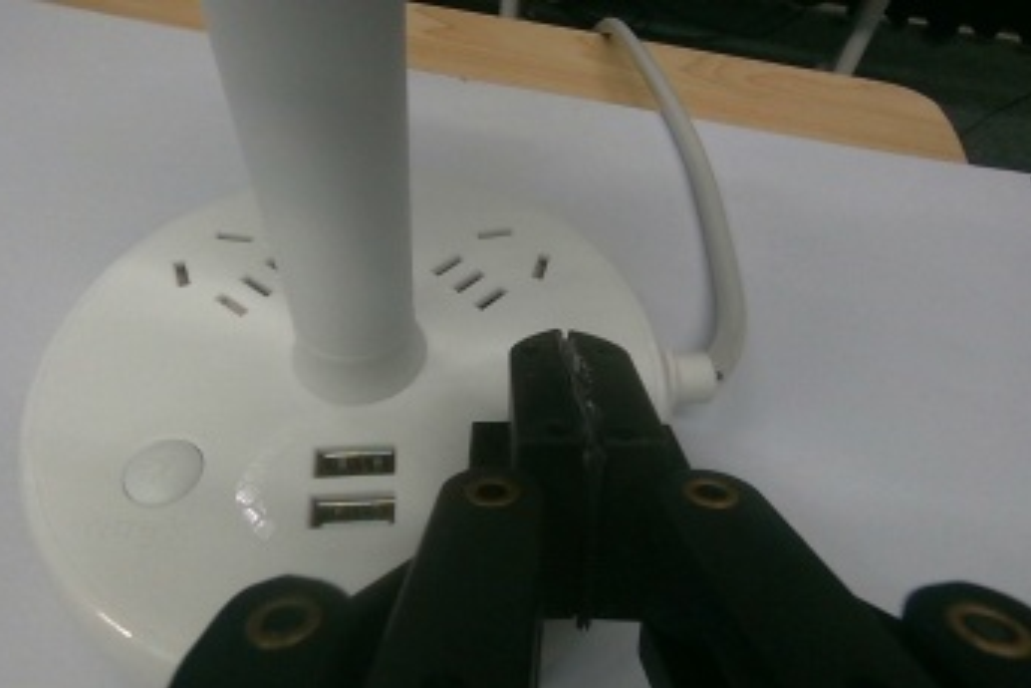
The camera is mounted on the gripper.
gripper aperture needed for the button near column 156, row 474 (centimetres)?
1.2 cm.
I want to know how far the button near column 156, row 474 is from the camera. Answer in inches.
4.0 in.
